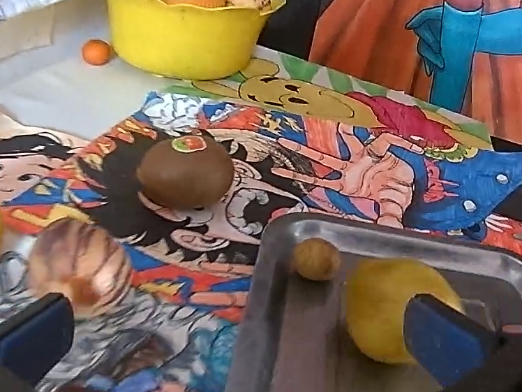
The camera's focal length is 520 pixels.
- Moving the small brown fruit at (x=315, y=259) horizontally to reach the yellow bowl at (x=186, y=31): right or left?
= left
- Keeping the camera still, which direction would the striped fruit at (x=79, y=268) have to move to be centred left-to-right in the image? Answer left or right.
= right
- I need the small brown fruit at (x=315, y=259) at the sticker. Do I move it left or right in the picture?
= left
